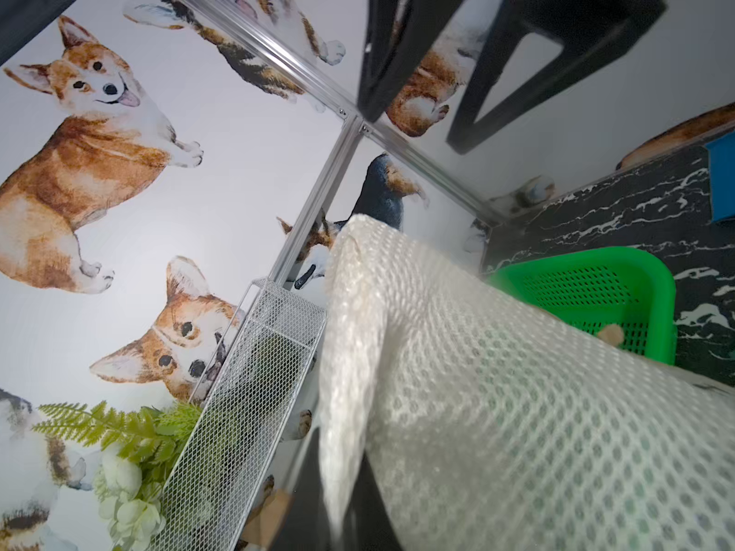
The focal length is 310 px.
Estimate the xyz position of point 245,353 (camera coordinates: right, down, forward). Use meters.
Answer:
(-0.157, 0.093, 0.383)

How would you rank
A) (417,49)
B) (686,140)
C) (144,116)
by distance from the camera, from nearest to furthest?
(417,49)
(144,116)
(686,140)

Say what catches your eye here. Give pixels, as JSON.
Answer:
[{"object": "bag", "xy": [526, 406]}]

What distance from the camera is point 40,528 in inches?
13.95

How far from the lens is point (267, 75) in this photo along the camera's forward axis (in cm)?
62.4

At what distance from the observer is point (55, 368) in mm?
388

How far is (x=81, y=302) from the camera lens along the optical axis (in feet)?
1.36

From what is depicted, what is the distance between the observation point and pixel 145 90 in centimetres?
50.9

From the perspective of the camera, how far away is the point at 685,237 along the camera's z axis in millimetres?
443

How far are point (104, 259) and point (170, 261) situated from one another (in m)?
0.09

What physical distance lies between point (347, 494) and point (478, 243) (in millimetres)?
798

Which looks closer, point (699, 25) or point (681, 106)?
point (699, 25)

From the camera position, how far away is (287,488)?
1.639 ft

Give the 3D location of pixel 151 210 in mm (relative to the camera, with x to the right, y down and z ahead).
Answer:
(-363, -102, 482)

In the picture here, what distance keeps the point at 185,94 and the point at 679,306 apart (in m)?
0.81

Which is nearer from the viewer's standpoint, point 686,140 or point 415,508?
point 415,508

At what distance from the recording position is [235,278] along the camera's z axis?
1.721ft

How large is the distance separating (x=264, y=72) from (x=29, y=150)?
424 millimetres
